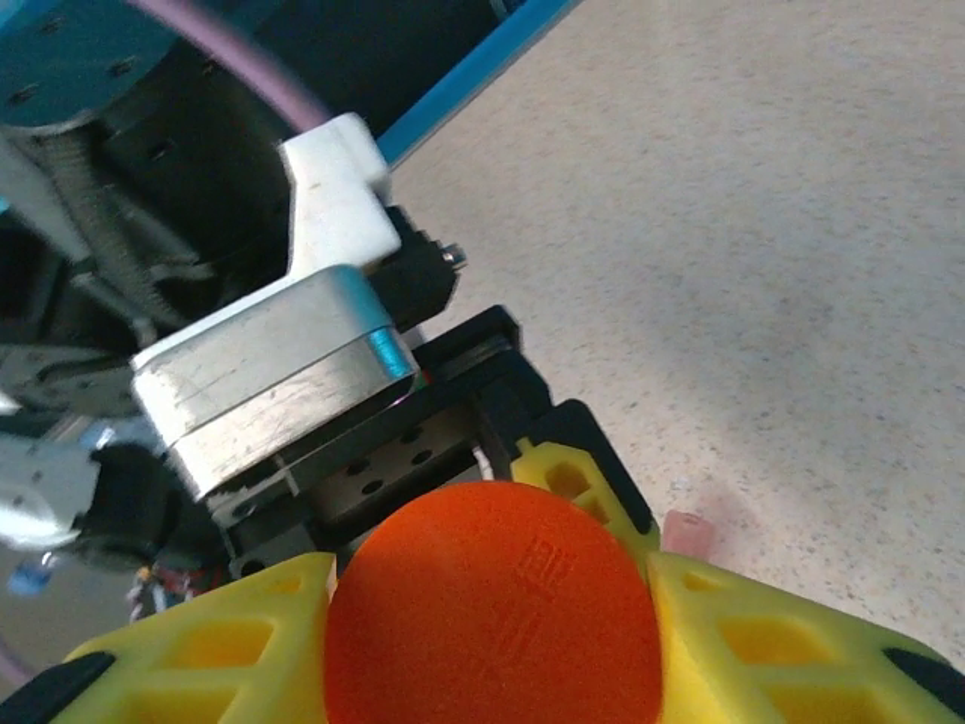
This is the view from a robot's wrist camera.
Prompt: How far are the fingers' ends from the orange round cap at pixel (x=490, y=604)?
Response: 0.011 m

